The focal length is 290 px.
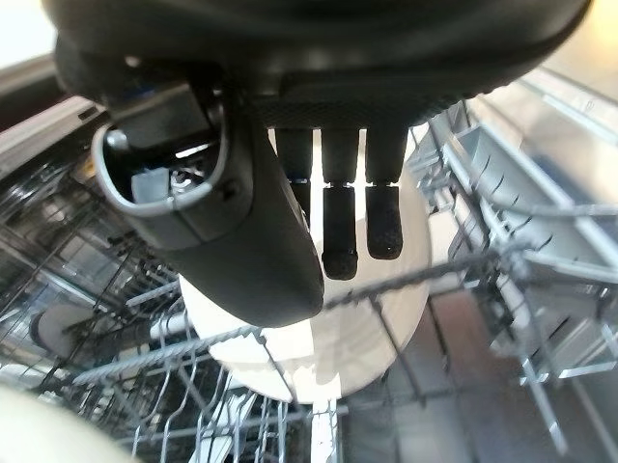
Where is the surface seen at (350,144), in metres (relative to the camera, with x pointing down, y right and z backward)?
(-0.041, 0.017, -0.121)

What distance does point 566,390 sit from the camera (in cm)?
18.6

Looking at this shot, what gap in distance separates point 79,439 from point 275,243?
13.8cm

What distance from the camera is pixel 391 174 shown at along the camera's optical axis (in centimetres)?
13.0

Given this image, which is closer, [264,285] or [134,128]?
[134,128]

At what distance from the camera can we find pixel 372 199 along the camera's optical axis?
136 mm

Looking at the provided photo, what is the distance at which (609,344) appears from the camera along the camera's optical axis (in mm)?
168

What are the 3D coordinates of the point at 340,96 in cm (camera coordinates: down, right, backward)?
(-2.9, 0.6, -5.8)

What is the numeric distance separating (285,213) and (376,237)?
0.07m

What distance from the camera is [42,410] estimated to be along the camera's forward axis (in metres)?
0.13

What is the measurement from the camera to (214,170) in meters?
0.05

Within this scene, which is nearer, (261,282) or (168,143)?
(168,143)

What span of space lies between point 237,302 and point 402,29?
65 mm

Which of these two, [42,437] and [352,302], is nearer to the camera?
[42,437]

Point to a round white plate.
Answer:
[319,337]

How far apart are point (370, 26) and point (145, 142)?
0.04m

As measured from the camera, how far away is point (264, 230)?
2.38 inches

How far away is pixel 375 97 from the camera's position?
0.210ft
